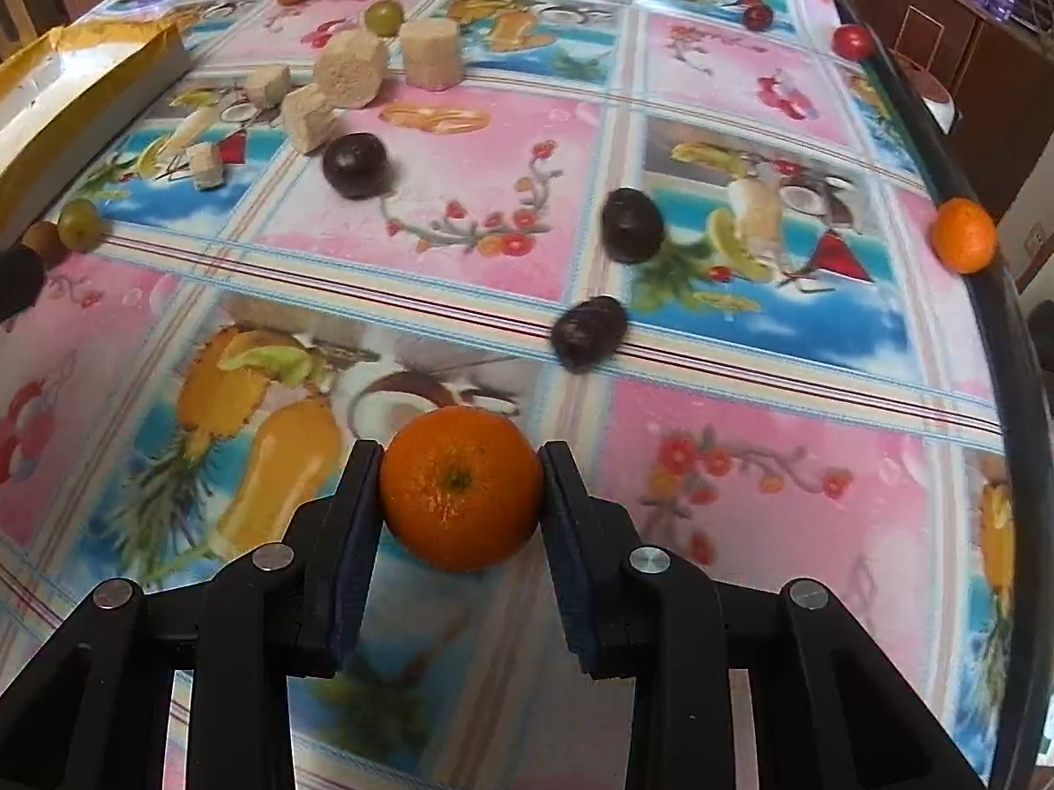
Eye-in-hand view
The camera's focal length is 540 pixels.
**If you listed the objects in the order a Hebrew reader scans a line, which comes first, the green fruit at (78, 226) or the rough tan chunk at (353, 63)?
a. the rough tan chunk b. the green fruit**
a. the rough tan chunk

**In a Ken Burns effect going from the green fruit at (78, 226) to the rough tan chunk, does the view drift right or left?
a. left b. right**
b. right

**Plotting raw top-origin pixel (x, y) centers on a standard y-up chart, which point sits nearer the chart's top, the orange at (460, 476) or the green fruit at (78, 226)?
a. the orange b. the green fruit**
a. the orange

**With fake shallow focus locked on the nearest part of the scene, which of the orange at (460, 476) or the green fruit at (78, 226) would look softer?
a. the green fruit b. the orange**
a. the green fruit

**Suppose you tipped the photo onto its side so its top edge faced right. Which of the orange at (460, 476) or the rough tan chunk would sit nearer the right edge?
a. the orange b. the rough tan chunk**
b. the rough tan chunk

